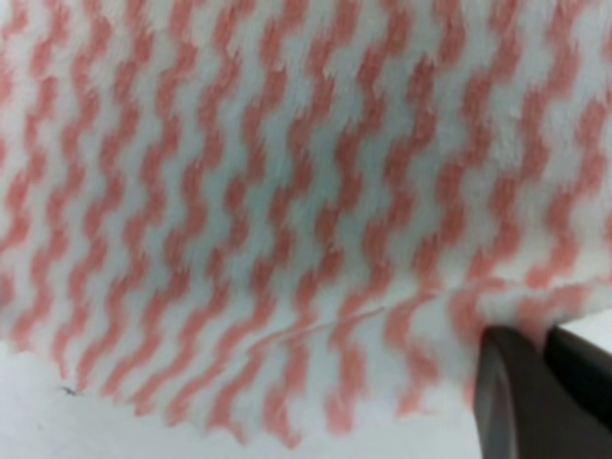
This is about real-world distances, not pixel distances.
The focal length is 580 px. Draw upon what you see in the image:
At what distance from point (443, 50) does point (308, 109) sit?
0.037 metres

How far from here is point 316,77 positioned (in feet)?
0.512

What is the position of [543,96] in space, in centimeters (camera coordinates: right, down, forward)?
(6.0, -3.7, 14.2)

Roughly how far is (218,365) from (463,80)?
105mm

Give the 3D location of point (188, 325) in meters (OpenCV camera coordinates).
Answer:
(-0.032, 0.024, 0.178)

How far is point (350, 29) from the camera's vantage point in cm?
15.2

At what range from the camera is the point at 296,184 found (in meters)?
0.162

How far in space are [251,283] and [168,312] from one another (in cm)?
2.9

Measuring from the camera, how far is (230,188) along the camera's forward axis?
16.7 cm

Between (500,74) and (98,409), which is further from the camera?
(98,409)

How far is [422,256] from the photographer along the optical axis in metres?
0.155

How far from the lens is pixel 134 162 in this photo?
17.3cm

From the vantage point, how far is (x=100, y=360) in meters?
0.187

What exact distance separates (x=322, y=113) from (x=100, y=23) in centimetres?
7.0

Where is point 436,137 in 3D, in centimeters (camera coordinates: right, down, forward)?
(3.6, -2.8, 15.1)

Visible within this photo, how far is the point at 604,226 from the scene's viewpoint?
0.142 metres

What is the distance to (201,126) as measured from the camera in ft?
0.543

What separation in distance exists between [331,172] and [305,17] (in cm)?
4.1

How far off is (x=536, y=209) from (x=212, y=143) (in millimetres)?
88
